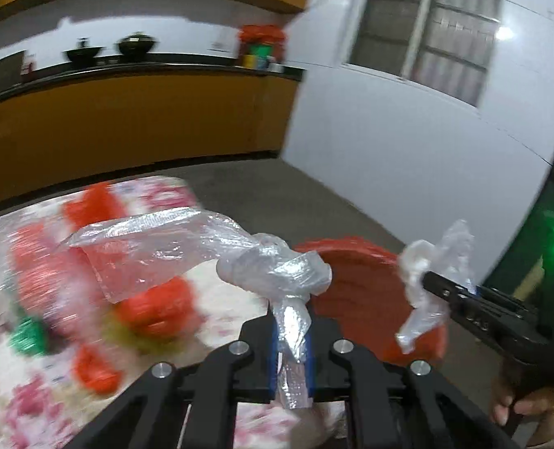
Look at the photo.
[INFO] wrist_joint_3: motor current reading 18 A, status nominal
Query: What's the depth to the spot at pixel (431, 208), in inches?
Result: Roughly 51.0 inches.
Query: Say how far the basket seen at (357, 282) is from the spot at pixel (211, 377). Measure in inches.
Result: Roughly 17.9 inches.
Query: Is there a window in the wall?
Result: Yes, there is.
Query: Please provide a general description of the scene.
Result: The photo shows a kitchen-like room with a floral-covered surface on which several red, pink and green plastic bags are lying. A black robotic gripper in the foreground holds a crumpled clear plastic bag, and another black gripper on the right is near a similar bag. A reddish-brown round container, a long counter with dark objects on it, and a window in a white wall are also visible.
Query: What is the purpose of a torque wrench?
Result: A torque wrench is used to tighten a fastener to a specified torque.
Query: I need to know: is the spot at pixel (253, 26) over 40 inches from the camera? Write 1 for yes and 0 for no.
Result: 1
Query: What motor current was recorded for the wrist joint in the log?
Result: The recorded motor current was 18 A.
Query: Which is the far one, the spot at pixel (211, 377) or the basket seen at (357, 282)?
Result: The basket seen at (357, 282).
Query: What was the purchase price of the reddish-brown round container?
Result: The photo cannot show its price.
